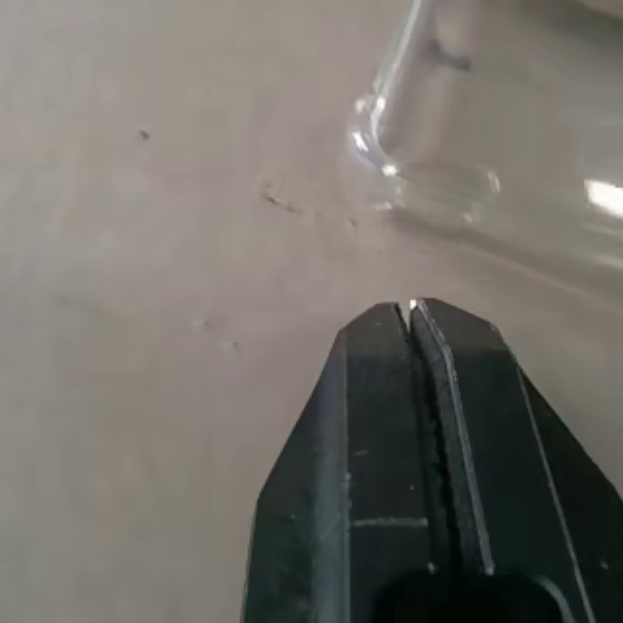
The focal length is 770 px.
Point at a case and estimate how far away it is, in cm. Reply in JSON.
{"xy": [579, 144], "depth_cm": 11.5}
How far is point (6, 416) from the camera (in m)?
0.10
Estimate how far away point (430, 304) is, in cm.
10.7
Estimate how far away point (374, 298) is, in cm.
11.7
